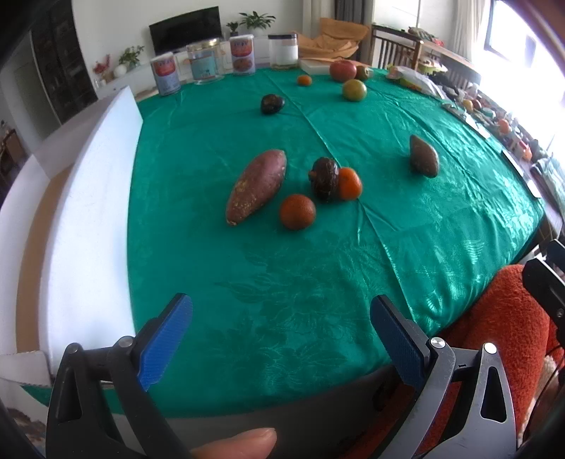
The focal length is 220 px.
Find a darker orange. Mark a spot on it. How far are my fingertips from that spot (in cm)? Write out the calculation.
Where the fingertips would meet: at (279, 290), depth ≈ 13.1 cm
Darker orange: at (297, 211), depth ≈ 18.2 cm
Ahead = object depth − fingertip depth = 18.2 − 13.1 = 5.1 cm
Right of the fingertips ≈ 1.6 cm
Down from the fingertips ≈ -5.3 cm
Straight-line distance = √(ahead² + right² + down²) = √(5.1² + 1.6² + (-5.3)²) = 7.5 cm
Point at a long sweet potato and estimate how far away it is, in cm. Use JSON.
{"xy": [256, 185], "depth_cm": 18.9}
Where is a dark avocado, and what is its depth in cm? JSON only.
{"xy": [272, 103], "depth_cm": 30.4}
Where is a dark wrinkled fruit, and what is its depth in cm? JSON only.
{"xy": [324, 177], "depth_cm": 19.3}
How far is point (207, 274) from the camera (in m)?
0.18
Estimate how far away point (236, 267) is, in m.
0.18
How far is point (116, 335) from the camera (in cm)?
12.2
